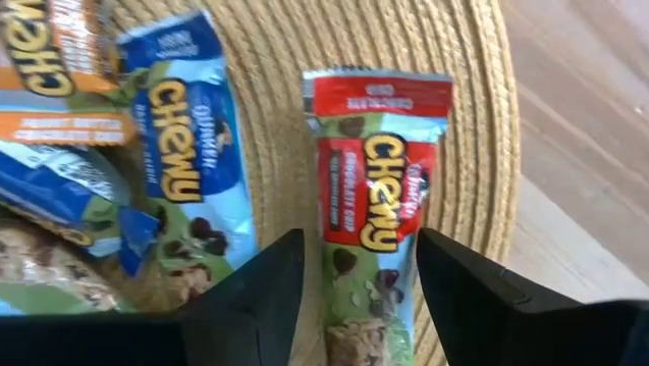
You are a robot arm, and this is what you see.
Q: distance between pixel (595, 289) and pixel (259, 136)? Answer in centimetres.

roughly 13.3 centimetres

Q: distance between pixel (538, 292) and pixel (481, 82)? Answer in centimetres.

roughly 6.9 centimetres

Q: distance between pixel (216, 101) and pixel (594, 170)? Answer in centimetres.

roughly 12.4 centimetres

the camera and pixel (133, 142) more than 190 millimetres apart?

no

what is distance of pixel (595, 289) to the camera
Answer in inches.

roughly 4.7 inches

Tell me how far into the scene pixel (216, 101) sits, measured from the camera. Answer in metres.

roughly 0.092 metres

